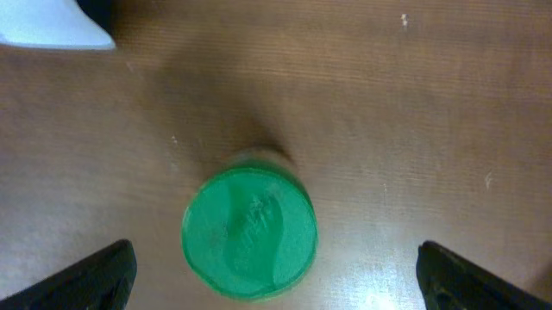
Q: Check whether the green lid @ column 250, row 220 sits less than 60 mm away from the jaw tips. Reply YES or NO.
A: YES
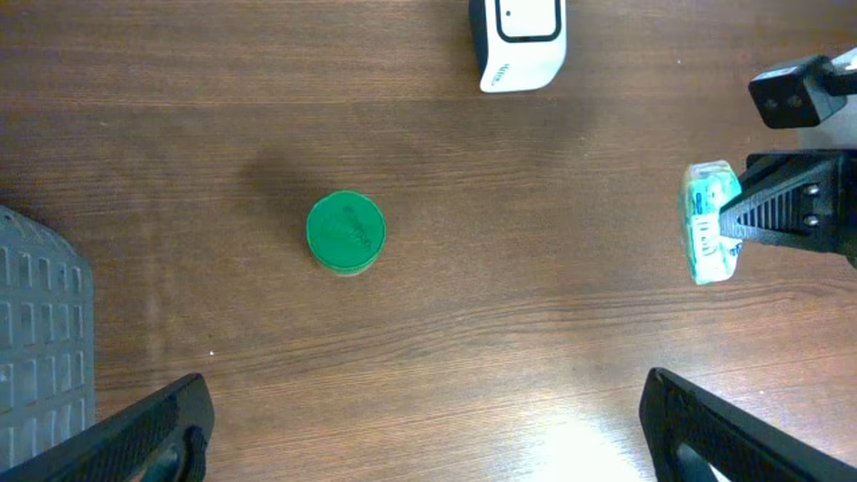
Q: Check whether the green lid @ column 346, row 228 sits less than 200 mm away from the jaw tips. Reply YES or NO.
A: NO
